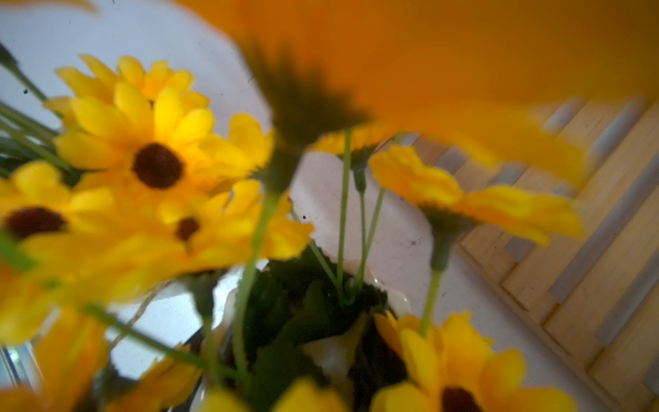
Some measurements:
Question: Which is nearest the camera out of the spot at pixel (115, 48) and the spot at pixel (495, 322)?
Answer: spot at pixel (495, 322)

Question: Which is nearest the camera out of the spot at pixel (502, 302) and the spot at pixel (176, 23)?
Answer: spot at pixel (502, 302)

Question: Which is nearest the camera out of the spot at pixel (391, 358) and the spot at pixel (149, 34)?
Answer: spot at pixel (391, 358)

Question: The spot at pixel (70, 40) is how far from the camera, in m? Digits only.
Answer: 0.215

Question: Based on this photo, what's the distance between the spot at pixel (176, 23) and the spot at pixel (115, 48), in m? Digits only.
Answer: 0.059

